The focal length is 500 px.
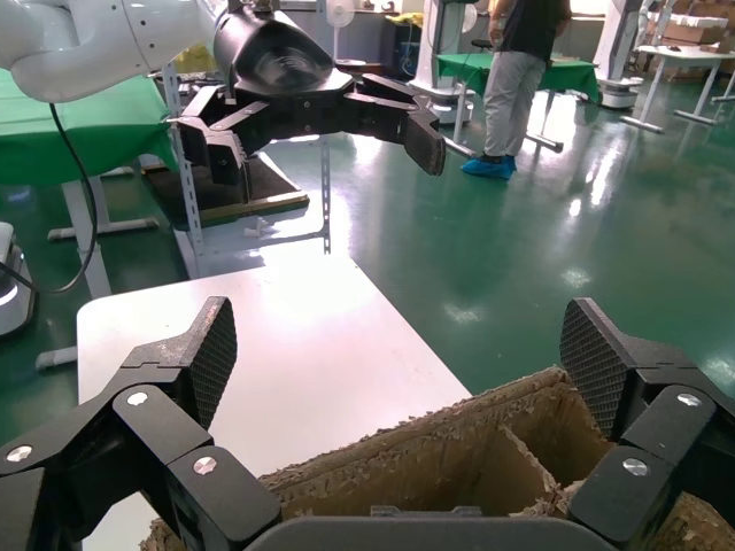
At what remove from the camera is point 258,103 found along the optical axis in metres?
0.306

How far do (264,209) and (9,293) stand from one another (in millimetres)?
978

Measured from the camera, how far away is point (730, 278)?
8.389ft

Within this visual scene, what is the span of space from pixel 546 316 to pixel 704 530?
6.209 ft

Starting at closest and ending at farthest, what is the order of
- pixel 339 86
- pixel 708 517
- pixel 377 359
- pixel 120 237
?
1. pixel 339 86
2. pixel 708 517
3. pixel 377 359
4. pixel 120 237

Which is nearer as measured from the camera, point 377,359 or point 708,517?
point 708,517

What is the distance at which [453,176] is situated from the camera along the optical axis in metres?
3.569

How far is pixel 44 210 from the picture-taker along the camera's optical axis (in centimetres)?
277.1

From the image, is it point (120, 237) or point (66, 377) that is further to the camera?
point (120, 237)

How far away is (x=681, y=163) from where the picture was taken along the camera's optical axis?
13.281ft

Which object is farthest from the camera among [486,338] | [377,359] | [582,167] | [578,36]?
[578,36]

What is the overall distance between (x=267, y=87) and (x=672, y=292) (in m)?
2.615

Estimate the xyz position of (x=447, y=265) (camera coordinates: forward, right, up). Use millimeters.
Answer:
(2515, 399, 48)

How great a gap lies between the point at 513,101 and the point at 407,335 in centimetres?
281.5

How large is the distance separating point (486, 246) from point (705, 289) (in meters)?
1.084

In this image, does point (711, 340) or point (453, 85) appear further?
point (453, 85)

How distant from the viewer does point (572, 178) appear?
11.945 ft

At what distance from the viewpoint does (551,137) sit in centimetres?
451.7

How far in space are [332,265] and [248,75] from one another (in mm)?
814

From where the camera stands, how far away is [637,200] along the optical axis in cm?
336.6

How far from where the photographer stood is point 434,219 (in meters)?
2.953

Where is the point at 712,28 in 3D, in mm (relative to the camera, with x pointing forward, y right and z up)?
(5645, 3892, 2793)

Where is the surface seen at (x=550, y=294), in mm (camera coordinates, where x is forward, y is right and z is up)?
(2343, 856, -90)
